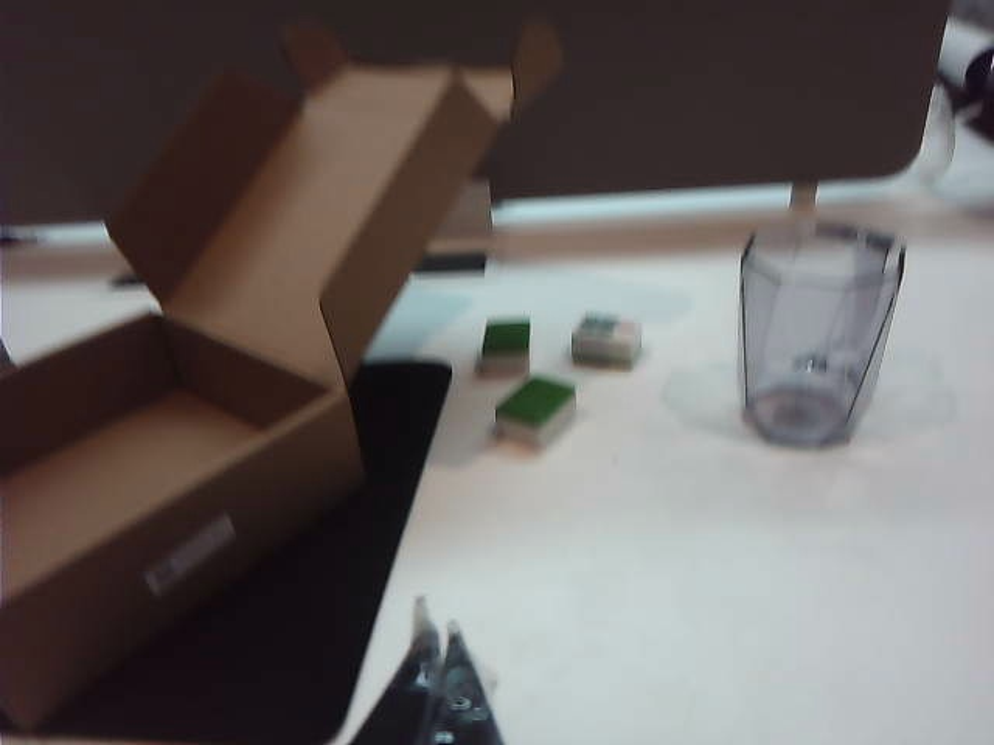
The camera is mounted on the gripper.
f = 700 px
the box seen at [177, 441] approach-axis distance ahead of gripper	0.29 m
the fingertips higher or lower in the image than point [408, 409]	lower
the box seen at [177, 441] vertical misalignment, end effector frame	0.19 m down
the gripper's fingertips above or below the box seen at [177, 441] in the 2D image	below
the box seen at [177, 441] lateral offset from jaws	0.21 m left
